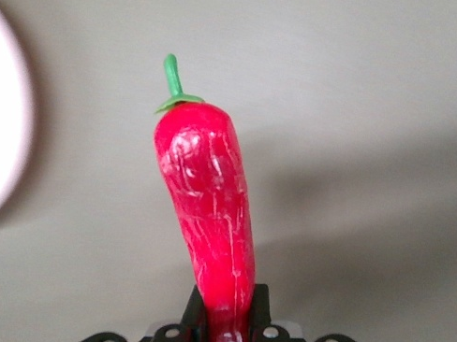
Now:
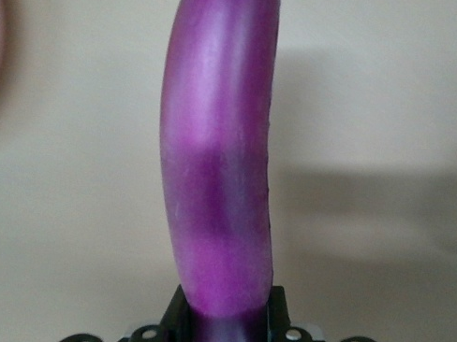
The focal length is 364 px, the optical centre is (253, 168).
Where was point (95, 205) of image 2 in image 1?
[163, 234]
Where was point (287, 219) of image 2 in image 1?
[366, 188]
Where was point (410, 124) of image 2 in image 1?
out of view
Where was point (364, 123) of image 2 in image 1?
[417, 70]
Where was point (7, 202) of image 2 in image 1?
[65, 260]
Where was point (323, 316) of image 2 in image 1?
[430, 275]
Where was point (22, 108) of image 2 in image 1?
[57, 157]
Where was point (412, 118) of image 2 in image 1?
out of view
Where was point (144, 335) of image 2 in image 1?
on the gripper
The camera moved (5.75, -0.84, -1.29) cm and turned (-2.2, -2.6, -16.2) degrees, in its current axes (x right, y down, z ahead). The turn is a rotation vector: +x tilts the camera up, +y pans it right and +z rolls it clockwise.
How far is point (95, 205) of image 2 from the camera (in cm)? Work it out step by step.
Same point in image 1: (163, 234)
Lens distortion: small
Without the rotation = (163, 234) rotated by (2.2, 2.6, 16.2) degrees = (168, 194)
Shift in x = 168 - 95 = 73 px
Pixels from centre = 168 - 253 = -85 px
Depth = (focal length * move right - pixels from centre * move ahead) / shift = (364 * 5.75 - (-85) * (-1.29)) / 73 = (2093 - 109.65) / 73 = 1983.35 / 73 = 27.2 cm
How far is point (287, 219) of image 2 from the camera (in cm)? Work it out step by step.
Same point in image 1: (366, 188)
Lens distortion: small
Without the rotation = (366, 188) rotated by (2.2, 2.6, 16.2) degrees = (376, 208)
Shift in x = 376 - 287 = 89 px
Pixels from centre = 376 - 253 = 123 px
Depth = (focal length * move right - pixels from centre * move ahead) / shift = (364 * 5.75 - 123 * (-1.29)) / 89 = (2093 - (-158.67)) / 89 = 2251.67 / 89 = 25.3 cm
